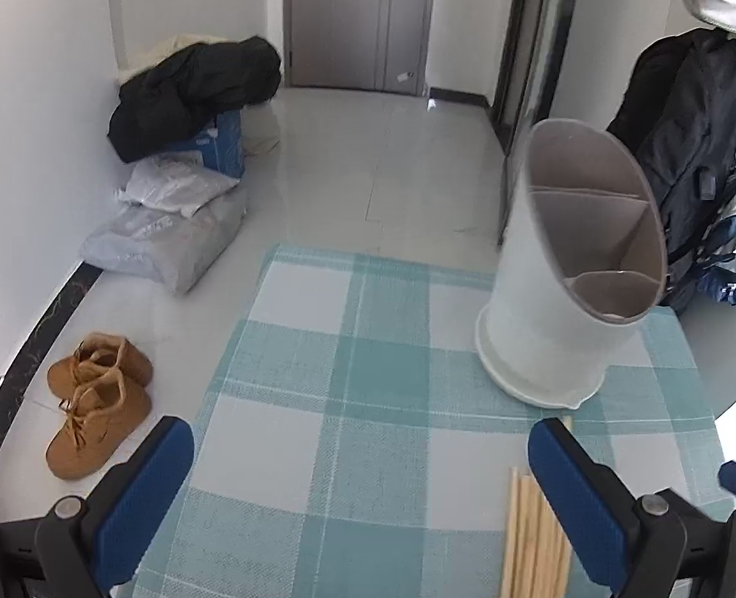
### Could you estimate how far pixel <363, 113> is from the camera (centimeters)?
The camera is 185.0 centimeters from pixel <363, 113>.

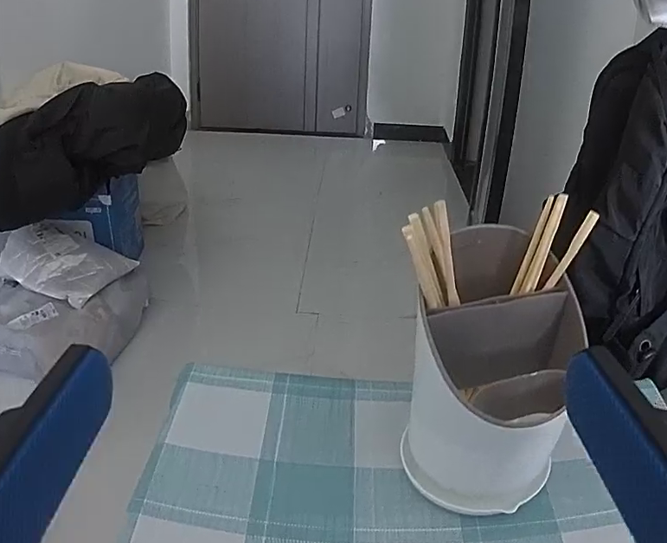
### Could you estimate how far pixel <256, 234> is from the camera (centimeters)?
The camera is 160.0 centimeters from pixel <256, 234>.

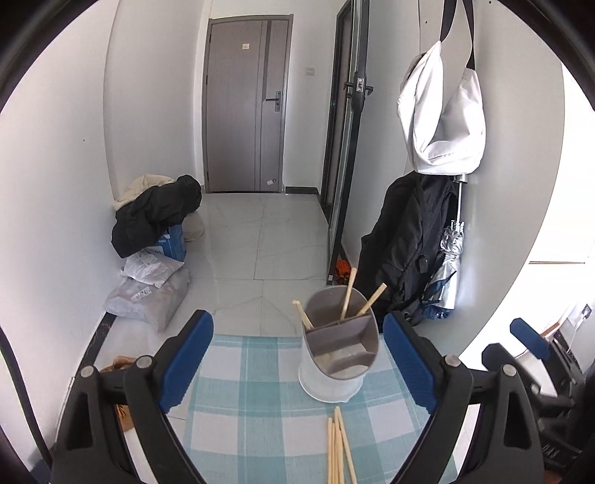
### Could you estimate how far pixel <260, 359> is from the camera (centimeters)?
The camera is 39.5 centimeters from pixel <260, 359>.

